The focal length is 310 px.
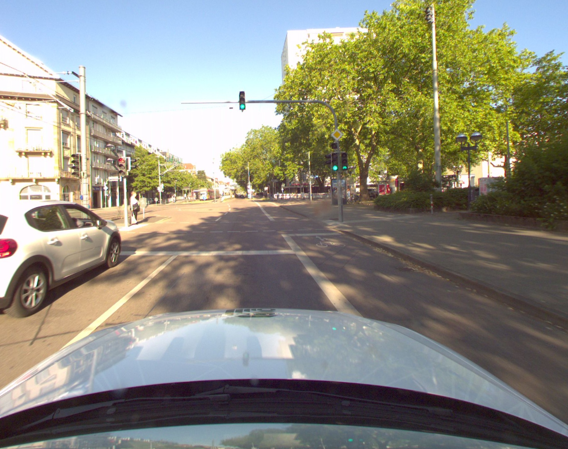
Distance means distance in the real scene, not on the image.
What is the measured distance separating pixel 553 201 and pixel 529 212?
750 millimetres

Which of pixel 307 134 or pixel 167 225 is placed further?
pixel 307 134

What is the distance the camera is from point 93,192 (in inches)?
2216

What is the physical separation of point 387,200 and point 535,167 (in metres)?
9.80

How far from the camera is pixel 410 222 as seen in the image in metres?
13.0

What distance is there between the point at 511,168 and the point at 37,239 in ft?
41.8

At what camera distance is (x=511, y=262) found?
6.29 meters

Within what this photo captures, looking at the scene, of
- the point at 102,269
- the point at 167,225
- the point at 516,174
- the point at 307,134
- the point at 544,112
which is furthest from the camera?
the point at 544,112

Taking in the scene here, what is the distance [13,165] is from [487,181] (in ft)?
163

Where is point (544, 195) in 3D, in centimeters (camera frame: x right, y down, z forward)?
(735, -88, 985)

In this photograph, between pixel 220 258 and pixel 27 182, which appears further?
pixel 27 182

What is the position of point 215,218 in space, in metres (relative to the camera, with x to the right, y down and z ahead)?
(-4.48, -0.41, 19.31)

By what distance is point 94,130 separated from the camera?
49.1 meters

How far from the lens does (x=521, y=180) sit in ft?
33.6

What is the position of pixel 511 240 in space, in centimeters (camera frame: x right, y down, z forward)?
(542, 32, 839)

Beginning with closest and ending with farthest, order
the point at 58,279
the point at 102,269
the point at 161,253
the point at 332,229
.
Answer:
the point at 58,279 → the point at 102,269 → the point at 161,253 → the point at 332,229

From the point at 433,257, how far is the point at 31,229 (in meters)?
7.14

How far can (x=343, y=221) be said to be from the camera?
49.3 feet

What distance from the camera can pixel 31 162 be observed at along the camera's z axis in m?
37.1

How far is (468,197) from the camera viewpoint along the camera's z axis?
17089 millimetres

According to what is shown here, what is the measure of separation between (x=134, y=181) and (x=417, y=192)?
223 feet

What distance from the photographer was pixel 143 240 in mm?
9797
